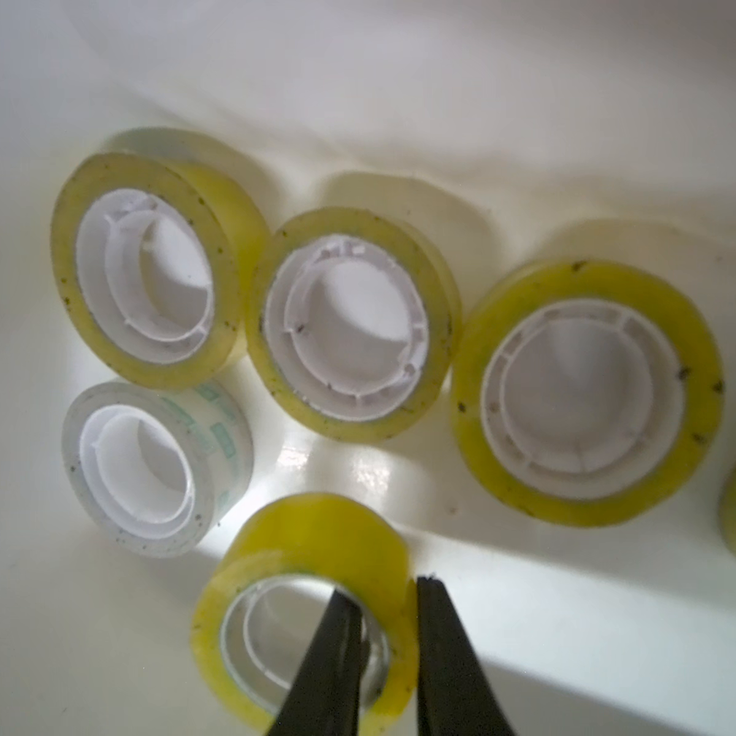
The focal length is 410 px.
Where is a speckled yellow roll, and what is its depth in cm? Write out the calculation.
Position in the image: (127, 192)
Edges: (130, 380), (172, 161)
Span in the image = sqrt((172 - 130)**2 + (380 - 161)**2) = 223 px
Actual span ~ 5.1 cm
Depth = focal length * actual span / span in the image = 410 * 5.1 / 223 = 9.4 cm
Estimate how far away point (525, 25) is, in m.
0.08
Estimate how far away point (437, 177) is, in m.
0.09
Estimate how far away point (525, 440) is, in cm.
9.8
